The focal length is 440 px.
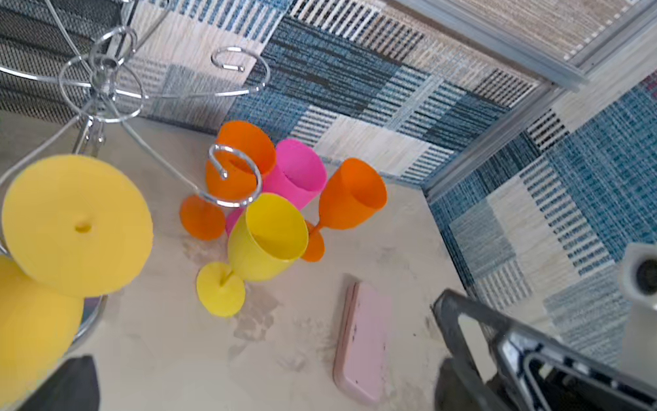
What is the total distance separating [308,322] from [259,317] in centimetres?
8.1

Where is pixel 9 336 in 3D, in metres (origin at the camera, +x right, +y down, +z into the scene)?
(-0.183, 0.070, 0.241)

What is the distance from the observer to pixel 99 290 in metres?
0.204

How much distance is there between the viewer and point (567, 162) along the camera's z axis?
88.4cm

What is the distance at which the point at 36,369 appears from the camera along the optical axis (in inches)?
10.43

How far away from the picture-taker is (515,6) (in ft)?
2.355

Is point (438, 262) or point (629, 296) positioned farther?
point (438, 262)

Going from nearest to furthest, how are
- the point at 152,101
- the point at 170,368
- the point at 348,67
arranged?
the point at 170,368 → the point at 152,101 → the point at 348,67

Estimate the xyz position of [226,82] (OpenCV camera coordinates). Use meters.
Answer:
(-0.172, -0.193, 0.696)

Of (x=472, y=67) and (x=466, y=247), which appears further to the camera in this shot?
(x=466, y=247)

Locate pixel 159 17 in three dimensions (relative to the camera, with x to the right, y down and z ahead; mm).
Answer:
(-236, -244, 556)

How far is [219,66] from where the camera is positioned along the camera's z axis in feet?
2.183

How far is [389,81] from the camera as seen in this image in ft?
2.619

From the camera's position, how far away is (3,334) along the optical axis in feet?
0.789

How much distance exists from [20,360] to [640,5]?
3.130 ft

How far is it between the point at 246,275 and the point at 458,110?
579 millimetres

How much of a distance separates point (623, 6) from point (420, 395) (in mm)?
684

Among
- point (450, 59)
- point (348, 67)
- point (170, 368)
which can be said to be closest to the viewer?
point (170, 368)

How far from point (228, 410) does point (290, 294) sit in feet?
0.602

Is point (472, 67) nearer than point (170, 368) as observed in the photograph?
No

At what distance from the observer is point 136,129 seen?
2.207 ft

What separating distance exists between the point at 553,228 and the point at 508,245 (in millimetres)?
94

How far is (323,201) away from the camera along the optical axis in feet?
2.159
